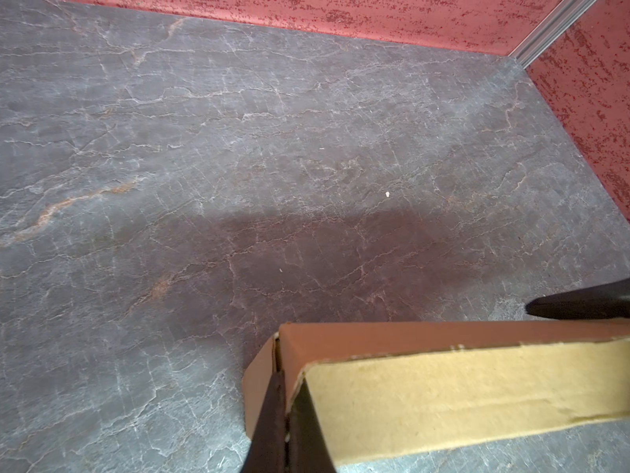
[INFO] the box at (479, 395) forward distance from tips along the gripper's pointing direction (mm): 10
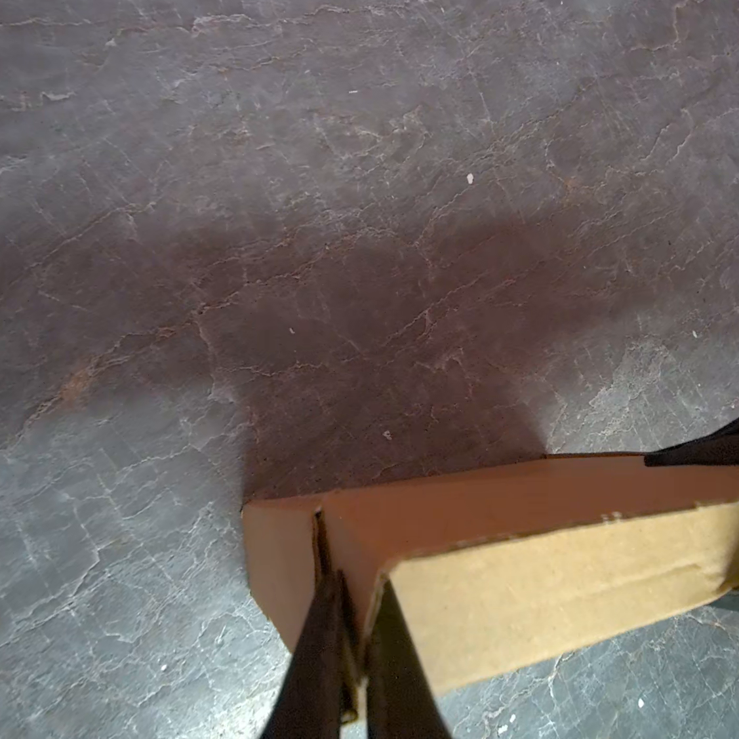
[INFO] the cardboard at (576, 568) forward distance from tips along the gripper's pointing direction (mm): 13
